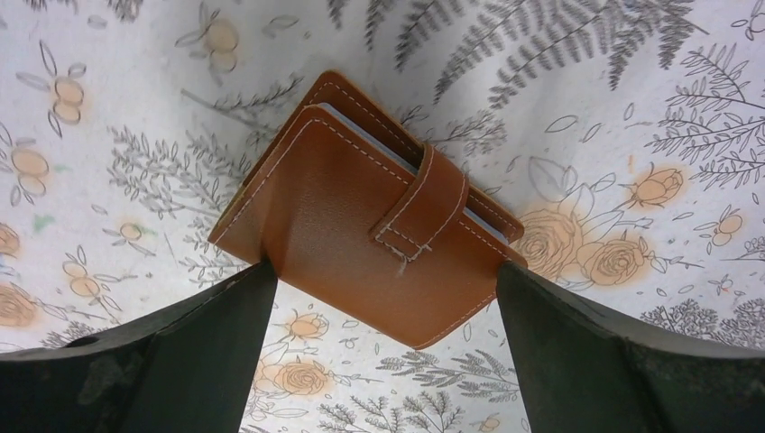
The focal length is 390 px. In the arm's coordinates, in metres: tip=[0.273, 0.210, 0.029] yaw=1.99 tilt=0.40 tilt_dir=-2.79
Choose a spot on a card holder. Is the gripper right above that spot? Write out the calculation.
Card holder: pixel (373, 225)
Where the gripper would land: (384, 268)
Offset right in the picture ≈ -0.004 m
Offset up in the picture ≈ 0.023 m
Picture right, in the arm's axes = (cos(yaw), sin(yaw)) = (cos(1.99), sin(1.99)) = (-0.407, 0.913)
Picture up, in the arm's axes = (-sin(yaw), cos(yaw)) = (-0.913, -0.407)
Move = offset right × picture right + offset up × picture up = -0.004 × (-0.407, 0.913) + 0.023 × (-0.913, -0.407) = (-0.019, -0.013) m
New position = tip + move = (0.273, 0.210) + (-0.019, -0.013) = (0.254, 0.197) m
Distance to move = √((-0.019)² + (-0.013)²) = 0.023 m
Lined up (within 0.02 m)? 0.023 ≥ 0.02, so no
